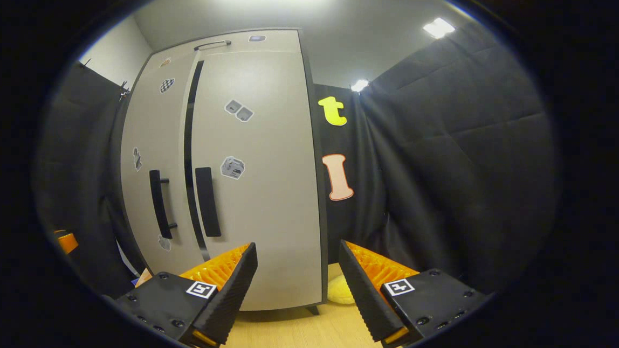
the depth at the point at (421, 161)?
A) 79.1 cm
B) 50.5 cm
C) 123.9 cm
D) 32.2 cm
A)
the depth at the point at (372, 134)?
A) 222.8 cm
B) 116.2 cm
B)
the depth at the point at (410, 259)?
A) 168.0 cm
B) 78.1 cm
B)
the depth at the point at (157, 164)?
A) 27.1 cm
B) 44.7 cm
A)
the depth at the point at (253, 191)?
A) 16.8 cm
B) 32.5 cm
B)
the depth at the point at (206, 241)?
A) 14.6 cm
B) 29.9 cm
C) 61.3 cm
B)
